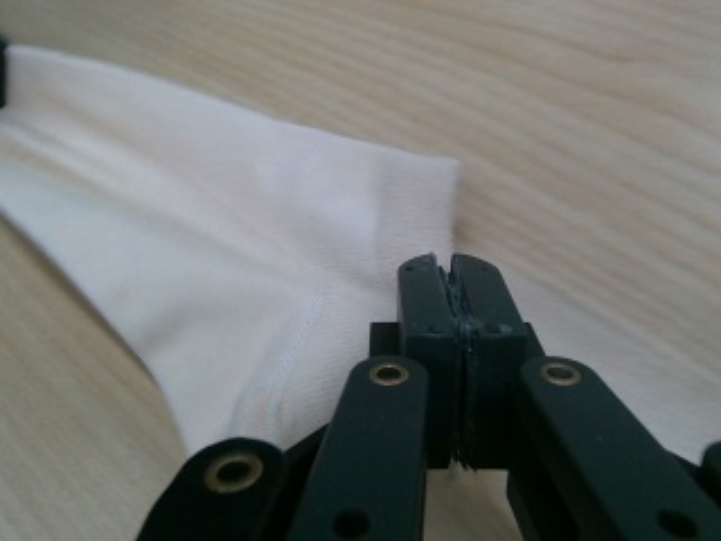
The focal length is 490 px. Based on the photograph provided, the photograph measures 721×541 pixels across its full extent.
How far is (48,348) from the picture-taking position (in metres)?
0.145

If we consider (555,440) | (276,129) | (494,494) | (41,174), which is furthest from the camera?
(41,174)

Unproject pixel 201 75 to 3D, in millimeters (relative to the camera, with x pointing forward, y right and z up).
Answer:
(187, -58, 73)

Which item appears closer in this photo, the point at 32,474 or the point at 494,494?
the point at 494,494

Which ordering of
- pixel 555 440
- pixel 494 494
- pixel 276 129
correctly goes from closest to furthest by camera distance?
pixel 555 440 < pixel 494 494 < pixel 276 129

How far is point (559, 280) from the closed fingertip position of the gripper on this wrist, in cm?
3.3

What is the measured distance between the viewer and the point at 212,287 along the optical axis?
12.2cm

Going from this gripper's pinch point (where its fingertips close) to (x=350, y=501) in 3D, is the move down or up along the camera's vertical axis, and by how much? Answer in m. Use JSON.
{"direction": "down", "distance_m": 0.017}

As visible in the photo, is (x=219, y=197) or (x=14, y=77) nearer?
(x=219, y=197)

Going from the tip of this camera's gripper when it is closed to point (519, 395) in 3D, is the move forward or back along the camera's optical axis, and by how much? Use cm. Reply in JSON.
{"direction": "back", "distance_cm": 4.3}

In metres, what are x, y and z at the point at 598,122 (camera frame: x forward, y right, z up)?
(0.139, 0.071, 0.044)

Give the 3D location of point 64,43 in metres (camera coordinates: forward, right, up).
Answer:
(0.216, -0.123, 0.095)

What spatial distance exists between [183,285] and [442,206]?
66 millimetres

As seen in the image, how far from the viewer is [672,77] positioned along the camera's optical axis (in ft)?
0.460

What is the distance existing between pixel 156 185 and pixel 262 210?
4.4 cm

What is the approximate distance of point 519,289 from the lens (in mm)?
121

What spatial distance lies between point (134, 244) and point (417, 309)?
95mm

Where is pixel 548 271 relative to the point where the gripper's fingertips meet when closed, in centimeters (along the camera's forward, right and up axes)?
(1.0, 2.9, 0.6)

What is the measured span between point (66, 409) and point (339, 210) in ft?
0.292

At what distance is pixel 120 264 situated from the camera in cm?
13.8

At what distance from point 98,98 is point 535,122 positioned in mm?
145

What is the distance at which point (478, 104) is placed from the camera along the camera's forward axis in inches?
5.98

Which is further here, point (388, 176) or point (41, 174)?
point (41, 174)

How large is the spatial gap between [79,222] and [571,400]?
0.150 metres

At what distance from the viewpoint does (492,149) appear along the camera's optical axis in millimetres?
142

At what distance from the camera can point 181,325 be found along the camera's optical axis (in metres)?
0.117

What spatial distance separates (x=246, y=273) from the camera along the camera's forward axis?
0.402 ft
